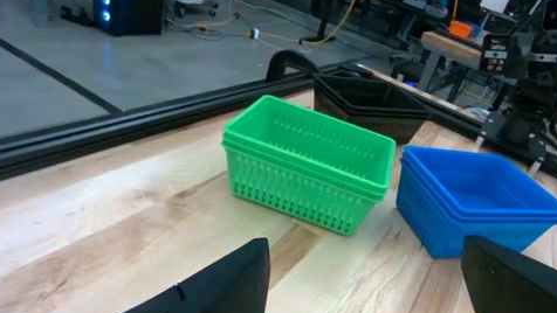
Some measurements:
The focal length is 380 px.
Which is the far one, the blue basket at pixel 482,189 or the green basket at pixel 310,162? the blue basket
how wide the green basket at pixel 310,162 is? 148 mm
